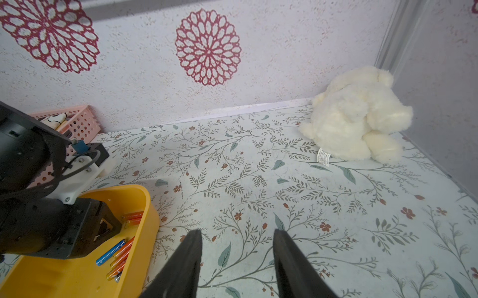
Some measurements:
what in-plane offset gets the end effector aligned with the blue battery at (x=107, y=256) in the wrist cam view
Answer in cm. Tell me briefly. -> 20.9 cm left and 17.8 cm down.
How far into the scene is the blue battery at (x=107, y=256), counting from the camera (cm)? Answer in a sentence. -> Its depth is about 26.6 cm.
